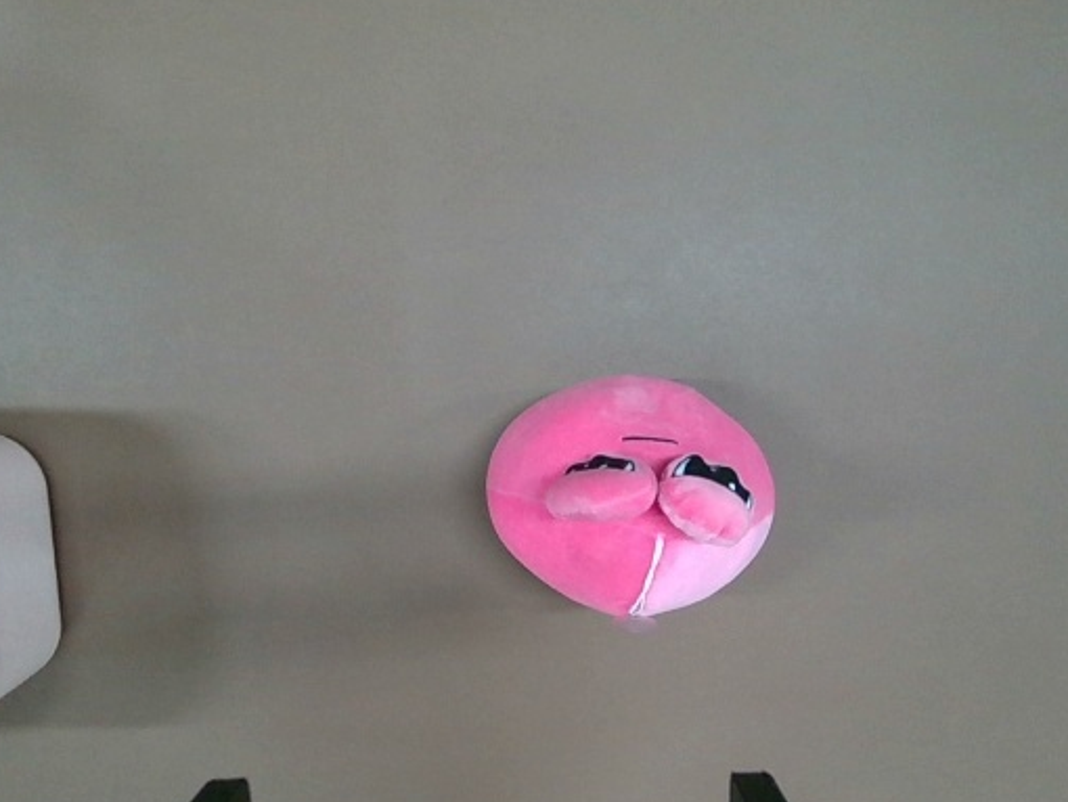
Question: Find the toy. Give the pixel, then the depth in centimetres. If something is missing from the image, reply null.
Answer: (x=629, y=493), 43.6 cm

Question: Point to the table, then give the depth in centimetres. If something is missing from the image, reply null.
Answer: (x=499, y=197), 58.4 cm

